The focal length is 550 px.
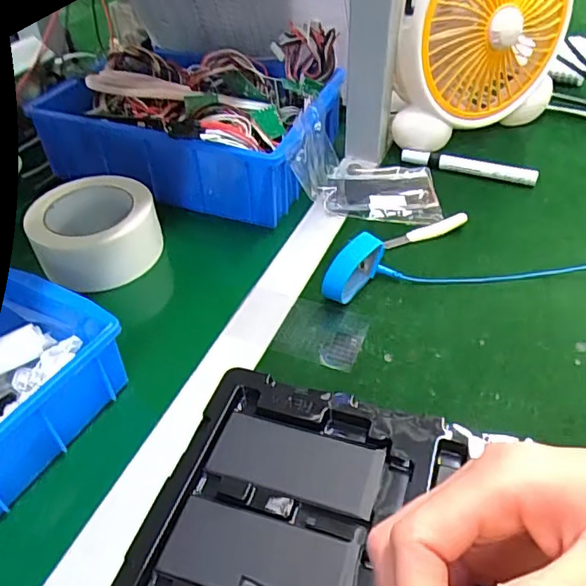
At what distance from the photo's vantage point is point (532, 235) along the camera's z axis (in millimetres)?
520

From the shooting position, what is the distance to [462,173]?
1.938 feet

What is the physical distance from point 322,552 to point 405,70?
47.4 cm

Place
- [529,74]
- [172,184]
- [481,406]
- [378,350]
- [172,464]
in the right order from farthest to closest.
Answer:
[529,74] > [172,184] > [378,350] > [481,406] > [172,464]

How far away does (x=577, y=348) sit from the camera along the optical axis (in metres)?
0.418

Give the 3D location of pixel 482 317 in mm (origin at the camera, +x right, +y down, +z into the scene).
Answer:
(153, 20, 442)

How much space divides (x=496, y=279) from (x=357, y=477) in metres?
0.240

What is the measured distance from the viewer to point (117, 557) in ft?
0.945

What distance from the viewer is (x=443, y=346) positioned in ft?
1.389

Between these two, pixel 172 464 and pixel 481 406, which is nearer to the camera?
pixel 172 464

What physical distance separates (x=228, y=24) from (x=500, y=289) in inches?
16.60

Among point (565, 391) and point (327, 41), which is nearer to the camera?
point (565, 391)

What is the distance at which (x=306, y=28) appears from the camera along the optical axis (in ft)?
1.868

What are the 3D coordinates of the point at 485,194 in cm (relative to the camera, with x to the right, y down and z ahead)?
(19.6, -10.0, 55.8)

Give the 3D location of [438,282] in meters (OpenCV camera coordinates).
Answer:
(0.125, -0.009, 0.472)

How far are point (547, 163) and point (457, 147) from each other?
0.097m

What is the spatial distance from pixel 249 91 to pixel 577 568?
1.698 ft

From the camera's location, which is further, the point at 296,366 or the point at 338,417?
the point at 296,366

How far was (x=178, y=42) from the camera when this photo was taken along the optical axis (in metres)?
0.684

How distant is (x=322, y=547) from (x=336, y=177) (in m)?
0.399

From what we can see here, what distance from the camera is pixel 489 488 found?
7.06 inches

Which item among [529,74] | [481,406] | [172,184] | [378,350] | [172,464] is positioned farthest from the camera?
[529,74]

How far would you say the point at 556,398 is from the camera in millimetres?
384
